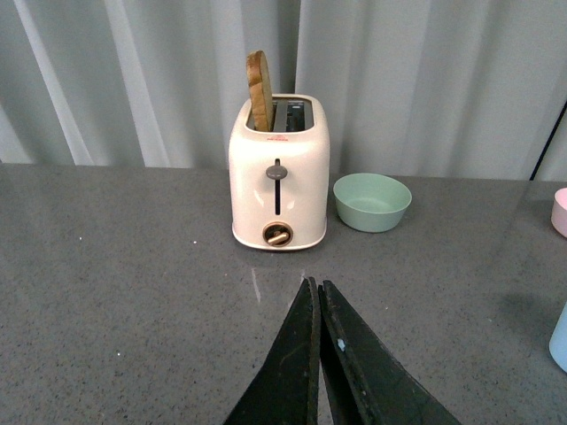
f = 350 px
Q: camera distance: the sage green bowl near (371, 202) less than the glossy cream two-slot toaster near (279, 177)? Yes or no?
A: No
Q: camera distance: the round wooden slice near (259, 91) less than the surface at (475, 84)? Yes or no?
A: Yes
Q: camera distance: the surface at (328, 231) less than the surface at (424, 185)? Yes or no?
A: Yes
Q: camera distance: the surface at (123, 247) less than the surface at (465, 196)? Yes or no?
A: Yes
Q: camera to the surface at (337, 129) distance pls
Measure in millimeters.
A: 671
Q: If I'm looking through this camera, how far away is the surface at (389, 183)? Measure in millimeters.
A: 591
